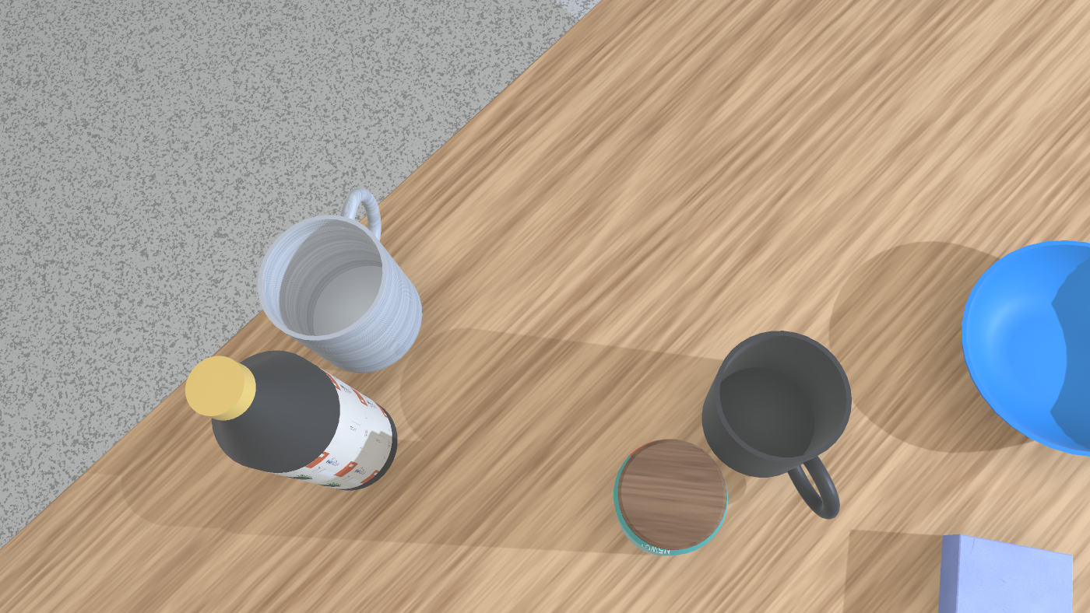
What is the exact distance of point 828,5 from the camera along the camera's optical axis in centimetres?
67.1

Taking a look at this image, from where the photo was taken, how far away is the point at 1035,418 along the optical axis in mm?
551

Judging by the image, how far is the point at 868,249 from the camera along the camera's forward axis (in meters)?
0.61

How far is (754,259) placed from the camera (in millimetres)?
613

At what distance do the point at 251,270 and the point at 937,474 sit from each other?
3.866 feet

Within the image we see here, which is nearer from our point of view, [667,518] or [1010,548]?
[667,518]

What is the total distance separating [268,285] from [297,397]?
137mm

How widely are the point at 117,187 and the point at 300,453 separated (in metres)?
1.27

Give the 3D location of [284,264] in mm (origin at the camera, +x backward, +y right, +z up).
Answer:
(-568, -180, 29)

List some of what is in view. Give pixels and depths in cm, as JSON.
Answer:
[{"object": "bottle", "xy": [293, 419], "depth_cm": 44.0}]

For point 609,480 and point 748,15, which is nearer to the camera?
point 609,480

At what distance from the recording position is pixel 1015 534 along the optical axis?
540mm

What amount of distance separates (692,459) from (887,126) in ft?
1.14

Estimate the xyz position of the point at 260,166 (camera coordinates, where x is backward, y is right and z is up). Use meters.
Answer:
(-1.486, -0.515, 0.254)

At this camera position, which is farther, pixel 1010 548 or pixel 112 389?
pixel 112 389

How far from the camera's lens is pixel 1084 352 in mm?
566

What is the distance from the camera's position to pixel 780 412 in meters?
0.57

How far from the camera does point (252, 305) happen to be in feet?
4.62
